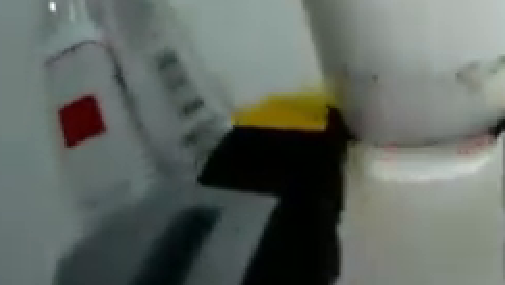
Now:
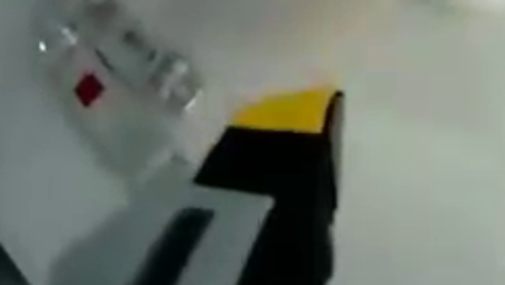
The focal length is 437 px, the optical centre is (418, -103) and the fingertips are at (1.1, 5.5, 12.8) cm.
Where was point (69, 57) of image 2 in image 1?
[75, 54]
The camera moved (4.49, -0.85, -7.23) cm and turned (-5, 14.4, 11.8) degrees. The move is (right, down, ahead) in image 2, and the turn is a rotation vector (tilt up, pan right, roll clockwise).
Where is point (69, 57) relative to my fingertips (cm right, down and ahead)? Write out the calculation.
Match in image 1: (75, 54)
Lens distortion: too large to triangulate
Depth ≈ 14.8 cm
Right of the camera ≈ -16.7 cm
Down from the camera ≈ 7.6 cm
From the fingertips = (right, down, depth) - fingertips = (-16.7, 7.6, 14.8) - (1.1, 5.5, 12.8) = (-17.8, 2.1, 2.0) cm
If I closed now, would that point be between the fingertips? no
